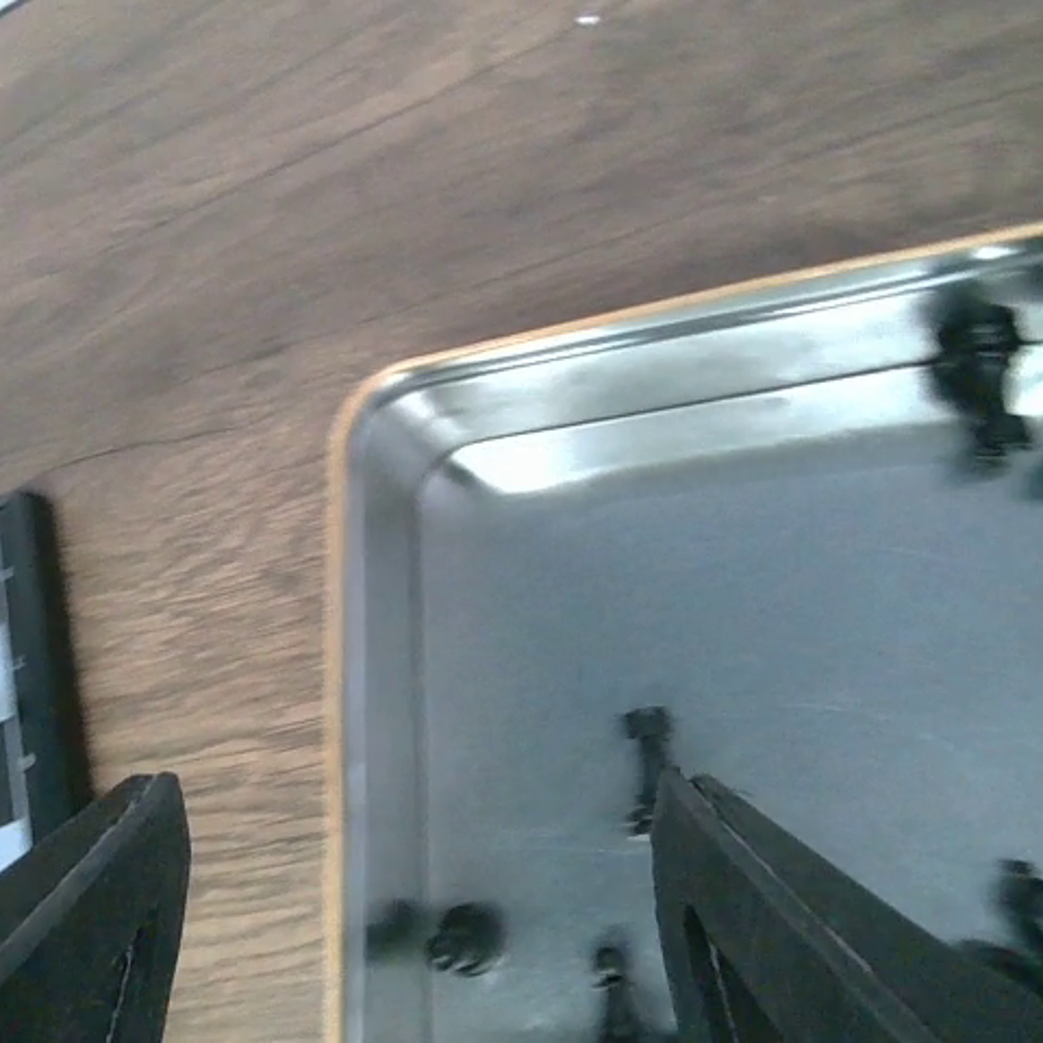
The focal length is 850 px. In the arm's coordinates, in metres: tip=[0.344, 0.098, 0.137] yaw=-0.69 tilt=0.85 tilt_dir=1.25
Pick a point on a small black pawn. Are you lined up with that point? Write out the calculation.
Small black pawn: pixel (468, 944)
Spot straight below the gripper: (607, 823)
Gap right in the picture ~ -0.032 m
Gap up in the picture ~ -0.026 m
Picture right, in the arm's axes = (cos(yaw), sin(yaw)) = (cos(-0.69), sin(-0.69)) = (0.771, -0.637)
Picture up, in the arm's axes = (-sin(yaw), cos(yaw)) = (0.637, 0.771)
Move = gap right * picture right + gap up * picture up = -0.032 * (0.771, -0.637) + (-0.026) * (0.637, 0.771) = (-0.041, 0.000) m
Goal = tip + move = (0.344, 0.098) + (-0.041, 0.000) = (0.303, 0.098) m
Length of the move = sqrt((-0.041)**2 + 0.000**2) = 0.041 m
Lined up (within 0.02 m)? 0.041 >= 0.02, so no
